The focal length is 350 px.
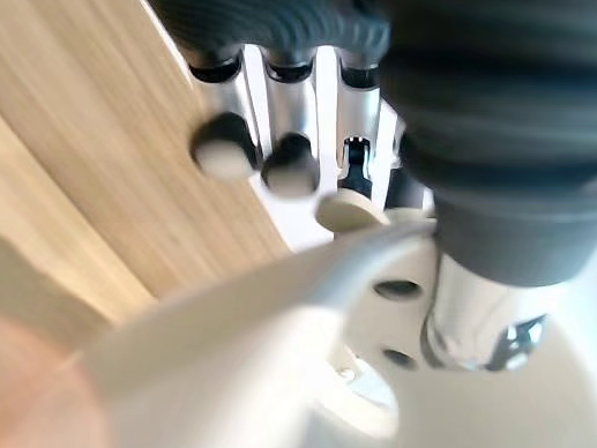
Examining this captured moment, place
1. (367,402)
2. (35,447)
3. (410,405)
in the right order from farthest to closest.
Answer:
(367,402)
(410,405)
(35,447)

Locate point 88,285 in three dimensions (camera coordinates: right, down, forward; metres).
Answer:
(-0.075, 0.022, 0.130)

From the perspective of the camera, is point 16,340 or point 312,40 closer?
point 312,40

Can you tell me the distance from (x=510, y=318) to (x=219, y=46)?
0.275 ft

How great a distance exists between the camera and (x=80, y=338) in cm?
12.5

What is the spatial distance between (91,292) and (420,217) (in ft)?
0.385

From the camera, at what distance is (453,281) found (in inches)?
2.69

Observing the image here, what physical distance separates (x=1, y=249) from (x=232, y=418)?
86 mm

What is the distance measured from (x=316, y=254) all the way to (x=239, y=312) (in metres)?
0.025

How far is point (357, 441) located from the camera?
5.60 inches

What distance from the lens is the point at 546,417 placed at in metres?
0.092

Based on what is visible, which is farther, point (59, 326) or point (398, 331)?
point (59, 326)

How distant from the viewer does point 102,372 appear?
102 mm

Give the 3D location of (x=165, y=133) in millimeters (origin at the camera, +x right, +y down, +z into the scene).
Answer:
(-46, -32, 124)

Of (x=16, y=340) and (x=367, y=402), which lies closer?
(x=16, y=340)

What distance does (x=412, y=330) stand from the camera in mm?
90

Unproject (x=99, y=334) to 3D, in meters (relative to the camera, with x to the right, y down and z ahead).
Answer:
(-0.071, 0.039, 0.130)

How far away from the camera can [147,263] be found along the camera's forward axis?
14.1 cm

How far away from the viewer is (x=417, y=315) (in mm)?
87

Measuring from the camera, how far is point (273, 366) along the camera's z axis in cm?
7.7

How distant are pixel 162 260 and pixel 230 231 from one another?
29 millimetres

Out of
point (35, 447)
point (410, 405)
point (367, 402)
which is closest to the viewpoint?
point (35, 447)

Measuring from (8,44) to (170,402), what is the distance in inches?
4.27
